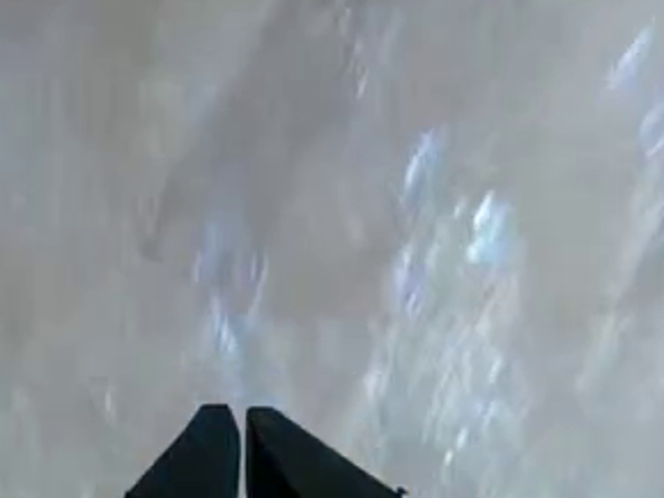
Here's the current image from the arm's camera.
Seen from the camera, the point at (244, 297) lies at a depth of 8.2 inches.
The point at (605, 244) is at a depth of 9.5 inches.
When the point at (352, 473) and the point at (26, 361) are compared by camera distance, the farther is the point at (26, 361).
